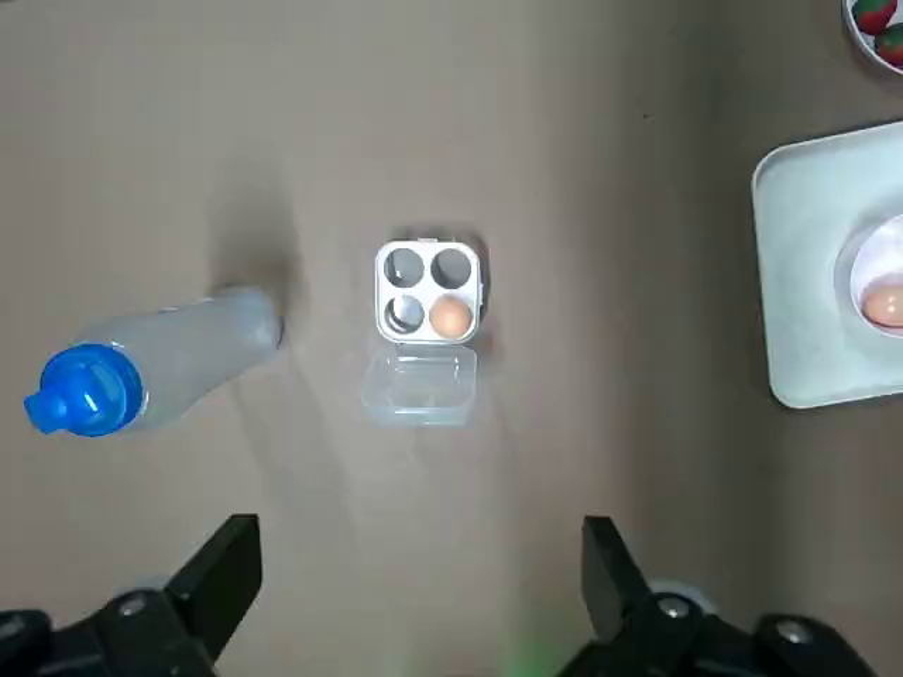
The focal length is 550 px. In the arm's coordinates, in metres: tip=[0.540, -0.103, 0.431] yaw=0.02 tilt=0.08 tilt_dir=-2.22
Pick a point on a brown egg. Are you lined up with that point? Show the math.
Brown egg: pixel (449, 313)
Where the gripper would land: (471, 324)
Offset right in the picture ≈ -0.022 m
Offset up in the picture ≈ 0.010 m
Picture right, in the arm's axes = (cos(yaw), sin(yaw)) = (cos(0.02), sin(0.02)) = (1.000, 0.020)
Picture up, in the arm's axes = (-sin(yaw), cos(yaw)) = (-0.020, 1.000)
Move = offset right · picture right + offset up · picture up = -0.022 · (1.000, 0.020) + 0.010 · (-0.020, 1.000) = (-0.022, 0.010) m
Goal = tip + move = (0.540, -0.103) + (-0.022, 0.010) = (0.518, -0.093) m
Distance to move = √((-0.022)² + 0.010²) = 0.024 m
Lined up (within 0.02 m)? 0.024 ≥ 0.02, so no
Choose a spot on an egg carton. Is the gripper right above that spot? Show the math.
Egg carton: pixel (418, 271)
Where the gripper would land: (471, 324)
Offset right in the picture ≈ -0.055 m
Offset up in the picture ≈ 0.050 m
Picture right, in the arm's axes = (cos(yaw), sin(yaw)) = (cos(0.02), sin(0.02)) = (1.000, 0.020)
Picture up, in the arm's axes = (-sin(yaw), cos(yaw)) = (-0.020, 1.000)
Move = offset right · picture right + offset up · picture up = -0.055 · (1.000, 0.020) + 0.050 · (-0.020, 1.000) = (-0.056, 0.049) m
Goal = tip + move = (0.540, -0.103) + (-0.056, 0.049) = (0.484, -0.054) m
Distance to move = √((-0.056)² + 0.049²) = 0.074 m
Lined up (within 0.02 m)? 0.074 ≥ 0.02, so no
